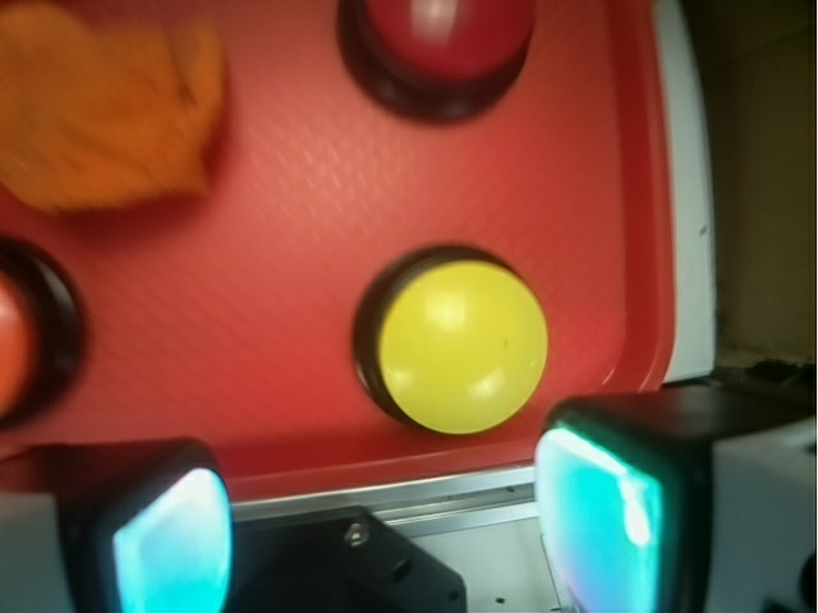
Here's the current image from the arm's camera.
Operator: Quick check: the yellow button wider than 4 cm?
Robot: yes
Operator: What's the range from the camera to the yellow button?
Robot: 16.9 cm
